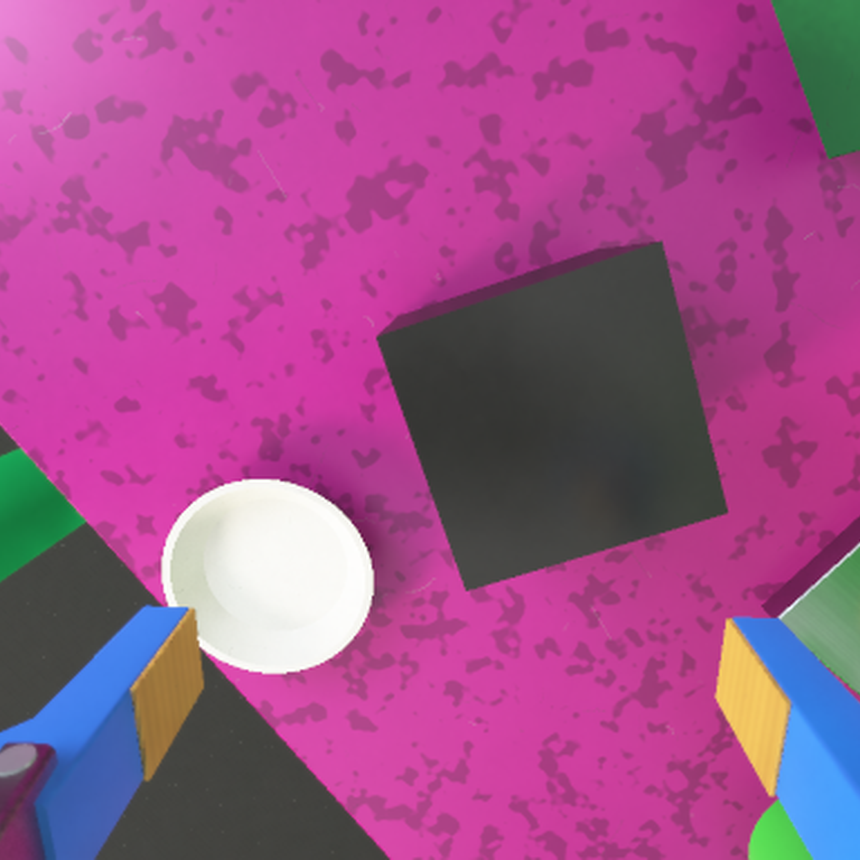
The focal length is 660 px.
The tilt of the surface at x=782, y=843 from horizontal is 81 deg.
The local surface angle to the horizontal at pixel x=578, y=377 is 0 deg.
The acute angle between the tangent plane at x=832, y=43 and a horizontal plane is 90 deg.
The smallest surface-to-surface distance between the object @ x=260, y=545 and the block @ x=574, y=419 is 3 cm.
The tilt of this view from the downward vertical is 14 deg.
